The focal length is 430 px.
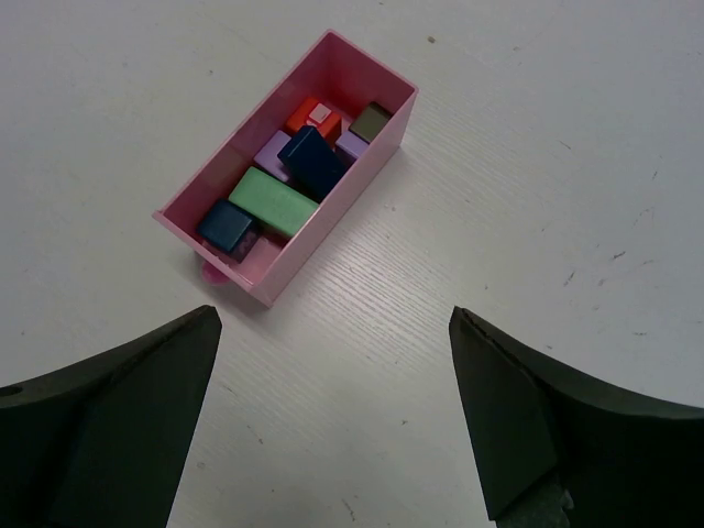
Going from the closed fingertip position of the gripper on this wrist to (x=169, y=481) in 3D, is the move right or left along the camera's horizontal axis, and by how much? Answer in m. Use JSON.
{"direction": "left", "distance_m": 0.042}

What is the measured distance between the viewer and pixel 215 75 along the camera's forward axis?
1.149 ft

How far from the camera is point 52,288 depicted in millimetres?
307

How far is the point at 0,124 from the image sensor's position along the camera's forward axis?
334 mm

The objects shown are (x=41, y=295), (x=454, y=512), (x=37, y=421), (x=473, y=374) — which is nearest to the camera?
(x=37, y=421)

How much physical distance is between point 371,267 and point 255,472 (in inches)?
6.36

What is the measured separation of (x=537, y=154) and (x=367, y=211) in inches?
5.78

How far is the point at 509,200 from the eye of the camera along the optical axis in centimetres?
33.6

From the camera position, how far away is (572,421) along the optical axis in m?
0.07

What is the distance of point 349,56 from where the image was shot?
0.29m

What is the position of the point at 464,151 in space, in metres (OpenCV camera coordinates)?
(0.090, -0.096, 0.344)

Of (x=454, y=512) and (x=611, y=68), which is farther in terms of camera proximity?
(x=611, y=68)

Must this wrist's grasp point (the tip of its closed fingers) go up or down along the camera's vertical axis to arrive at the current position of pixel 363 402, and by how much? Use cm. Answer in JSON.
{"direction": "down", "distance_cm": 7.5}

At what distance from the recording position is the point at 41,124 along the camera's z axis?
1.100 ft

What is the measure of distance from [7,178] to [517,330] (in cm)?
40.1

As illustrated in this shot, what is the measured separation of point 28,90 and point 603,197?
468 millimetres

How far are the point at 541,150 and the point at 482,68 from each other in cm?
8.6

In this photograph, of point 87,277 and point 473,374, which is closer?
point 473,374

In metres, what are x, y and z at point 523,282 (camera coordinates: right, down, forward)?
(0.128, 0.009, 0.322)

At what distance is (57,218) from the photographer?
31.9 centimetres

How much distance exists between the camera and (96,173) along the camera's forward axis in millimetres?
328

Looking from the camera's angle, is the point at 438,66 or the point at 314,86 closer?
the point at 314,86

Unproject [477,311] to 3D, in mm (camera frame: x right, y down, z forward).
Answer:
(92, 30, 316)

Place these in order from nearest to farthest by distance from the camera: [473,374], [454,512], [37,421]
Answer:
[37,421] → [473,374] → [454,512]

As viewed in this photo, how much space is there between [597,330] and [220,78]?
354 millimetres

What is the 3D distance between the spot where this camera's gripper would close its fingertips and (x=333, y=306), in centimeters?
16.4

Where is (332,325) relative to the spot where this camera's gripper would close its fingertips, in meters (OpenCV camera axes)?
(-0.008, 0.022, 0.160)
